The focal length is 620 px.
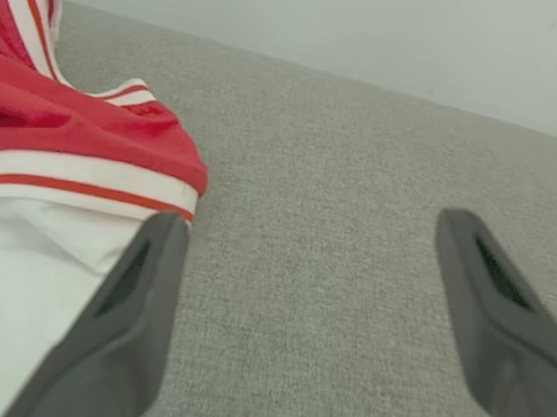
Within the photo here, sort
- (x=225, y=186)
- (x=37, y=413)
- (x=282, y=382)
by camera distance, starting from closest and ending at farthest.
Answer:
(x=37, y=413), (x=282, y=382), (x=225, y=186)

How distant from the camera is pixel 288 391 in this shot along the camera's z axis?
20.7 centimetres

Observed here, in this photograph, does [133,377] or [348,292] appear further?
[348,292]

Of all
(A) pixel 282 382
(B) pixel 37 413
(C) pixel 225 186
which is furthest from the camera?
(C) pixel 225 186

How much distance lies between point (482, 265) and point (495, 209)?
0.24 m

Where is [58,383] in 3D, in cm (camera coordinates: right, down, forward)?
(-2.5, 2.0, 7.6)

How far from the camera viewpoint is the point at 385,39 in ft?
2.00

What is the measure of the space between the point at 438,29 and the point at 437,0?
3.1 centimetres

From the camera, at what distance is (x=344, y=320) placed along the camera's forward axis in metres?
0.23

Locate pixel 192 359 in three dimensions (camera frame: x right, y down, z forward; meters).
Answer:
(-0.027, 0.048, 0.207)

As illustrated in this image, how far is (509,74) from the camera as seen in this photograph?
2.066ft

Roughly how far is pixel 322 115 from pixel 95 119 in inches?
5.70

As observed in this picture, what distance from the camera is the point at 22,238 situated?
21.2cm

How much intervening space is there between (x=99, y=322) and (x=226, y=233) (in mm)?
166

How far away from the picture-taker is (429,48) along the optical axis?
0.61m

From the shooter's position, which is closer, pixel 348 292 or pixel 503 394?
pixel 503 394

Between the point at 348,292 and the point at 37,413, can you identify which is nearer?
the point at 37,413

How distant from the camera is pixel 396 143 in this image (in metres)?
0.34

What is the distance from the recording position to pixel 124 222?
21.4cm

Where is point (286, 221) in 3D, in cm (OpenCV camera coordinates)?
(0.3, 0.5, 26.5)

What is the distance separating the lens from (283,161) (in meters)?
0.30

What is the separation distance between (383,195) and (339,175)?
2.3cm
